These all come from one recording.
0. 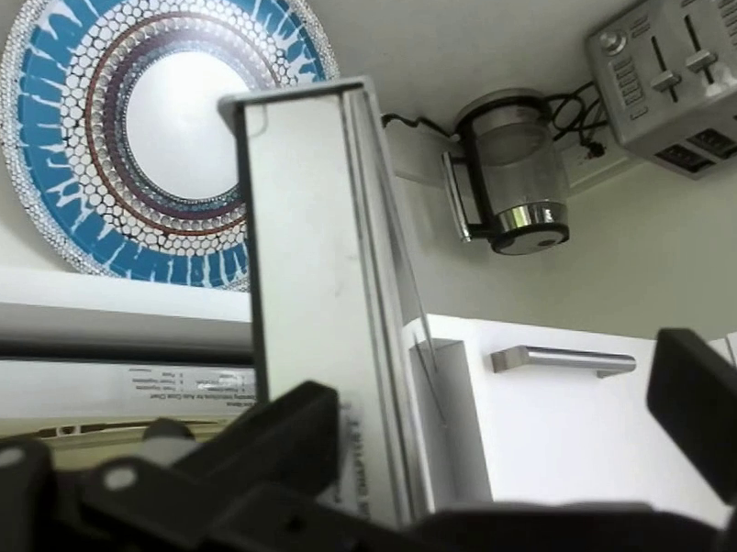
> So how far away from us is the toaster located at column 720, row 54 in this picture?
It's about 86cm away.
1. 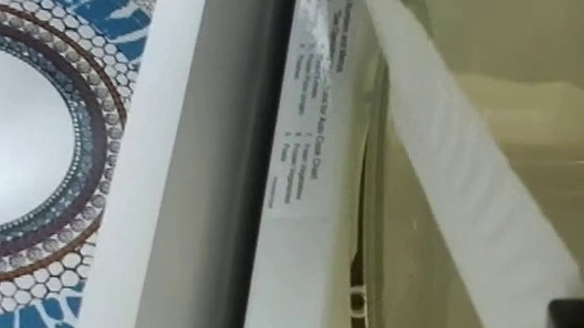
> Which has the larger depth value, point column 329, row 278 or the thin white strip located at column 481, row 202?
The more distant is point column 329, row 278.
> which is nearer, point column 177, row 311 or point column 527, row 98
It looks like point column 177, row 311 is nearer.
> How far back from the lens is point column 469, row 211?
Roughly 19cm.
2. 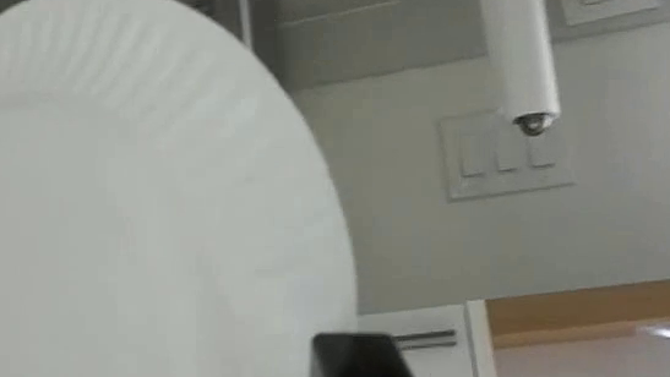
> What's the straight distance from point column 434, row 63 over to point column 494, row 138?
Best guess: 14cm.
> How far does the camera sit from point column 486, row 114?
That's 132cm.
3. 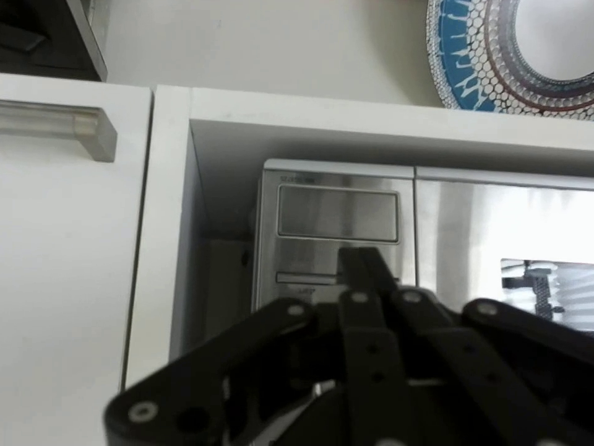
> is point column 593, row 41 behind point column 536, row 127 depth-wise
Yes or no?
yes
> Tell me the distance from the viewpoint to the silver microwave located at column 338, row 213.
Looks like 25cm.
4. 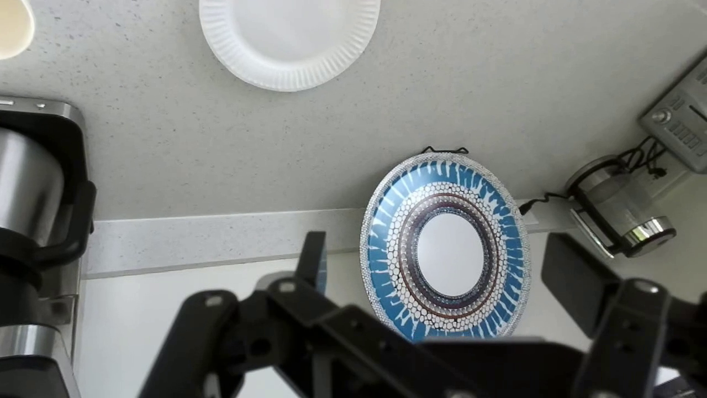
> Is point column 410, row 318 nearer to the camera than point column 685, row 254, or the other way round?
Looks like point column 410, row 318.
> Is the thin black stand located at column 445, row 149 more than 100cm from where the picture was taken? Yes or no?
no
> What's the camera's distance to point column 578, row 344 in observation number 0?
Approximately 61cm.
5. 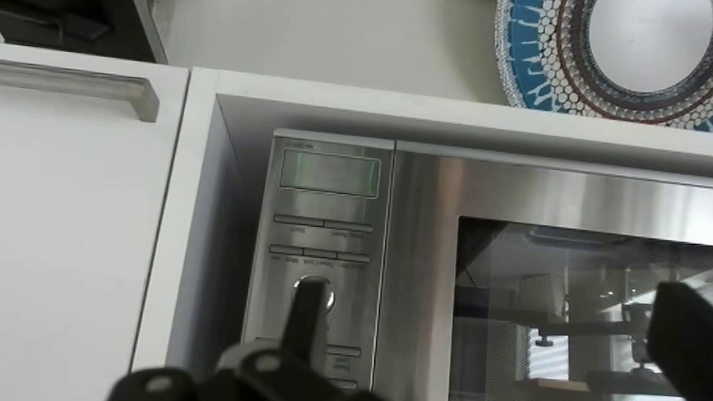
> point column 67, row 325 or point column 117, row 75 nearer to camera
Point column 67, row 325 is closer.
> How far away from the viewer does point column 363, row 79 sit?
85cm.
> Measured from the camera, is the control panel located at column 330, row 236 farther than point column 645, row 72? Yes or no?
no
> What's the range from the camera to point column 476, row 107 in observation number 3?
About 66cm from the camera.
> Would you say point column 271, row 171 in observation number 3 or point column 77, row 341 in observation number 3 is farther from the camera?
Point column 271, row 171 in observation number 3 is more distant.
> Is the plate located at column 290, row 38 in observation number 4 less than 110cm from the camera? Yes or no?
yes
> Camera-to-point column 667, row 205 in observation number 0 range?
118cm, roughly.
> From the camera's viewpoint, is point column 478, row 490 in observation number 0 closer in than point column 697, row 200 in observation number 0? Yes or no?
yes
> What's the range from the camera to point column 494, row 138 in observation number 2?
Roughly 131cm from the viewpoint.
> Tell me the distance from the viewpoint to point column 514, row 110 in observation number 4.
Roughly 81cm.
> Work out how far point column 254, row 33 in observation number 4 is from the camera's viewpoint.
Somewhere near 52cm.
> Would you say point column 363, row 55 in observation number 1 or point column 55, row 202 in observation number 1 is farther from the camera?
The more distant is point column 55, row 202 in observation number 1.
